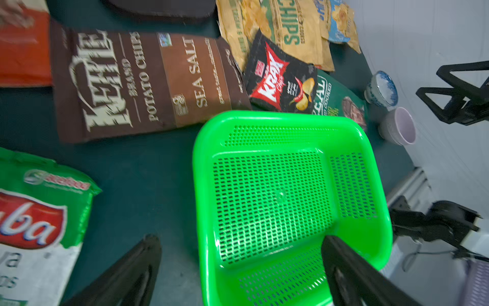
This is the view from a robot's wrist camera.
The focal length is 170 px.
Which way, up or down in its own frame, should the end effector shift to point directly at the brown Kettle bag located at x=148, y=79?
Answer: up
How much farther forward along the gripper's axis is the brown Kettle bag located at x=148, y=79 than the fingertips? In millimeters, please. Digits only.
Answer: 232
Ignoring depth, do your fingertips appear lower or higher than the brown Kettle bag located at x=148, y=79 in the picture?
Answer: lower
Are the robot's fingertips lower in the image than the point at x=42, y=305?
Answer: no
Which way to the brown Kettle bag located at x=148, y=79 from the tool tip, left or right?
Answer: left
